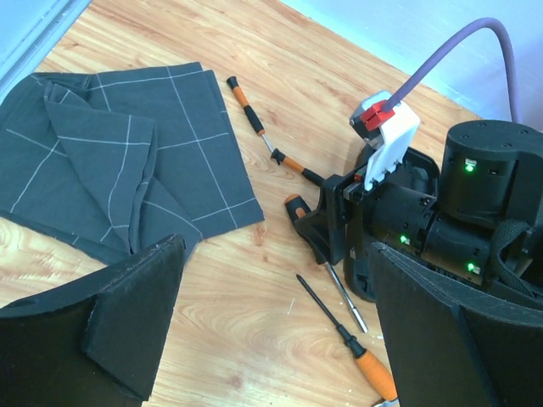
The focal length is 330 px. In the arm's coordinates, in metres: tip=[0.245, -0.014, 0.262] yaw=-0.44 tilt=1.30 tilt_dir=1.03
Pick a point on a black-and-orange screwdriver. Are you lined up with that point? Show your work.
Black-and-orange screwdriver: pixel (277, 156)
Where the gripper would land, going straight down: (196, 305)
Error right in the image ≈ 0.083 m
Error up in the image ≈ 0.200 m
Image right, in the arm's axes = (cos(yaw), sin(yaw)) = (cos(-0.44), sin(-0.44)) = (0.905, -0.426)
Image up, in the arm's axes = (-sin(yaw), cos(yaw)) = (0.426, 0.905)
Move = error right × image right + error up × image up = 0.083 × (0.905, -0.426) + 0.200 × (0.426, 0.905) = (0.160, 0.146) m
Goal = tip + move = (0.245, -0.014) + (0.160, 0.146) = (0.405, 0.132) m
Distance to move = √(0.160² + 0.146²) = 0.217 m
Lined up (within 0.02 m)? 0.217 ≥ 0.02, so no
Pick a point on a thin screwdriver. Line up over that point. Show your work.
Thin screwdriver: pixel (379, 377)
Where the gripper would land, going straight down: (196, 305)
Error right in the image ≈ 0.221 m
Error up in the image ≈ -0.072 m
Image right, in the arm's axes = (cos(yaw), sin(yaw)) = (cos(-0.44), sin(-0.44)) = (0.905, -0.426)
Image up, in the arm's axes = (-sin(yaw), cos(yaw)) = (0.426, 0.905)
Move = error right × image right + error up × image up = 0.221 × (0.905, -0.426) + (-0.072) × (0.426, 0.905) = (0.169, -0.159) m
Goal = tip + move = (0.245, -0.014) + (0.169, -0.159) = (0.414, -0.173) m
Distance to move = √(0.169² + (-0.159)²) = 0.232 m
Lined up before the move (within 0.02 m)? 0.232 ≥ 0.02, so no
